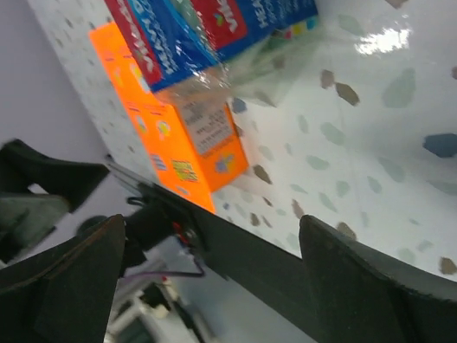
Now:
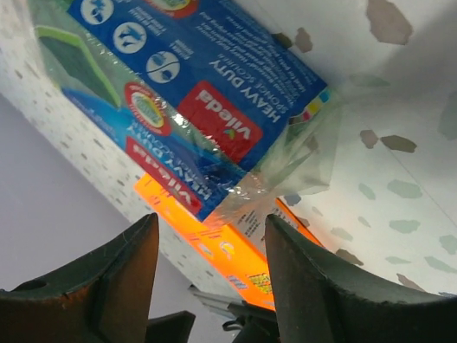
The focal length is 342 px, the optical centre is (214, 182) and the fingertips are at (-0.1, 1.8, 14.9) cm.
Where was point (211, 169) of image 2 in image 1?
[185, 45]
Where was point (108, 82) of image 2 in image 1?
out of view
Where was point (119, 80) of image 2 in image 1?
out of view
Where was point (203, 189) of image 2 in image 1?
[170, 62]
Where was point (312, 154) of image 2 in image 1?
[275, 72]
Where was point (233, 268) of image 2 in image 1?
[161, 148]
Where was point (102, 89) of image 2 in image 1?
out of view
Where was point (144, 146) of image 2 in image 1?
out of view
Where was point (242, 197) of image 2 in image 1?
[204, 83]
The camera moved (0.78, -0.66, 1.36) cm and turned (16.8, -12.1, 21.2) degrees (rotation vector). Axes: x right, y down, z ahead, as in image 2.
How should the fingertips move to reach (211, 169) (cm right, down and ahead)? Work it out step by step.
Same point in image 1: (185, 45)
Lens distortion: small
With the camera's turn undone = (185, 45) rotated by (-16.8, 12.1, -21.2) degrees = (229, 156)
Parallax in x = 229 - 211 = 18 px
Pixels from centre = 229 - 214 = 15 px
Depth = (focal length × move right - pixels from centre × move ahead) / parallax = (342 × 0.78 - 15 × 1.36) / 18 = (266.76 - 20.4) / 18 = 246.36 / 18 = 13.7 cm
Right of the camera = (x - centre x) × depth / focal length = (211 - 214) × 13.7 / 342 = -0.1 cm
Down from the camera = (y - centre y) × depth / focal length = (169 - 182) × 13.7 / 342 = -0.5 cm
From the fingertips = (right, down, depth) - fingertips = (-0.1, -0.5, 13.7) - (-0.1, 1.8, 14.9) = (0.0, -2.3, -1.2) cm
Between the fingers? no
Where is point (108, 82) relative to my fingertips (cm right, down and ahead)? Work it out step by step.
Same point in image 1: out of view, so can't triangulate
Depth ≈ 14.0 cm
Right of the camera = (x - centre x) × depth / focal length = (108 - 214) × 14.0 / 342 = -4.3 cm
Down from the camera = (y - centre y) × depth / focal length = (82 - 182) × 14.0 / 342 = -4.1 cm
From the fingertips = (right, down, depth) - fingertips = (-4.3, -4.1, 14.0) - (-0.1, 1.8, 14.9) = (-4.2, -5.9, -0.9) cm
Between the fingers? no
